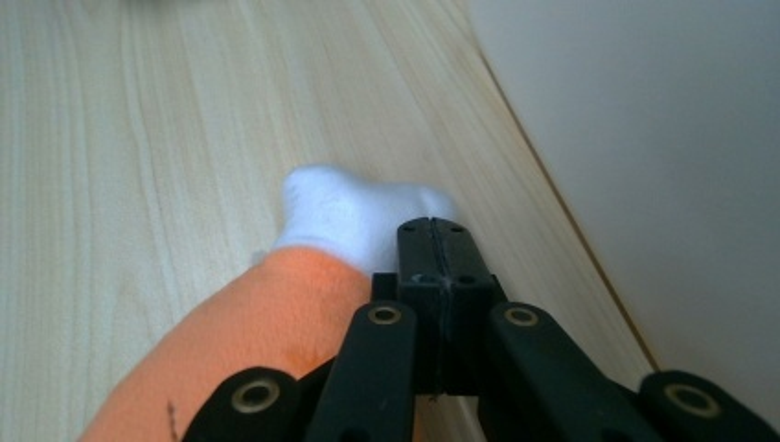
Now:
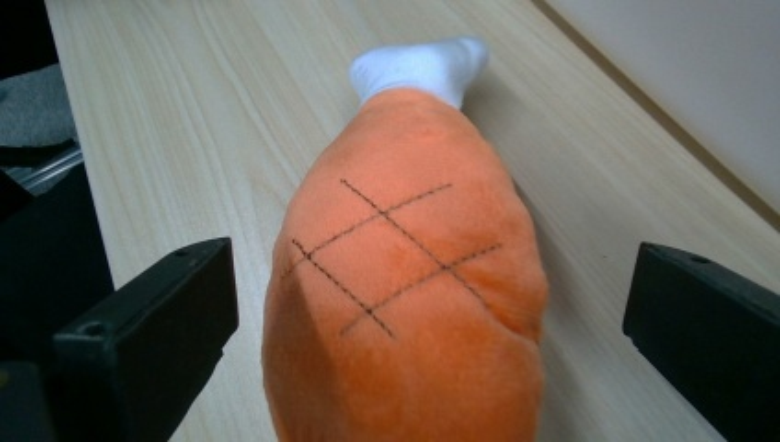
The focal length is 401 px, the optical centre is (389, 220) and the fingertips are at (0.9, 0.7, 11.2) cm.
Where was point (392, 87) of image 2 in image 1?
[311, 244]
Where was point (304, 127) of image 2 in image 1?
[204, 227]
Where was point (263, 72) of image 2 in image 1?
[177, 137]
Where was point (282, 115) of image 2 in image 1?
[183, 202]
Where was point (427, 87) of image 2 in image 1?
[354, 257]
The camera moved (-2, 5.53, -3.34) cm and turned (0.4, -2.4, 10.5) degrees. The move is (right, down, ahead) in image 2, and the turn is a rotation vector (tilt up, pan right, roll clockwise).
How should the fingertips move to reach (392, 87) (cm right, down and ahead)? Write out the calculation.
In image 1: (311, 244)
Lens distortion: small
Corrected for the turn = (311, 244) rotated by (-0.4, 2.4, -10.5) degrees = (334, 259)
Disparity in y = 259 − 87 = 172 px
Pixels from centre = 259 − 220 = 39 px
Depth = (focal length × move down − pixels from centre × move ahead) ÷ disparity = (401 × 5.53 − 39 × (-3.34)) ÷ 172 = (2217.53 − (-130.26)) ÷ 172 = 2347.79 ÷ 172 = 13.6 cm
Right of the camera = (x − centre x) × depth ÷ focal length = (392 − 389) × 13.6 ÷ 401 = 0.1 cm
Down from the camera = (y − centre y) × depth ÷ focal length = (87 − 220) × 13.6 ÷ 401 = -4.5 cm
Offset = (right, down, depth) − fingertips = (0.1, -4.5, 13.6) − (0.9, 0.7, 11.2) = (-0.8, -5.2, 2.4) cm
Would closing now pinch that exact spot? no
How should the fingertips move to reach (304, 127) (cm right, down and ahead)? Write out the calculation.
In image 1: (204, 227)
Lens distortion: small
Corrected for the turn = (204, 227) rotated by (-0.4, 2.4, -10.5) degrees = (228, 261)
Disparity in y = 261 − 127 = 134 px
Pixels from centre = 261 − 220 = 41 px
Depth = (focal length × move down − pixels from centre × move ahead) ÷ disparity = (401 × 5.53 − 41 × (-3.34)) ÷ 134 = (2217.53 − (-136.94)) ÷ 134 = 2354.47 ÷ 134 = 17.6 cm
Right of the camera = (x − centre x) × depth ÷ focal length = (304 − 389) × 17.6 ÷ 401 = -3.7 cm
Down from the camera = (y − centre y) × depth ÷ focal length = (127 − 220) × 17.6 ÷ 401 = -4.1 cm
Offset = (right, down, depth) − fingertips = (-3.7, -4.1, 17.6) − (0.9, 0.7, 11.2) = (-4.6, -4.8, 6.4) cm
Would closing now pinch that exact spot? no
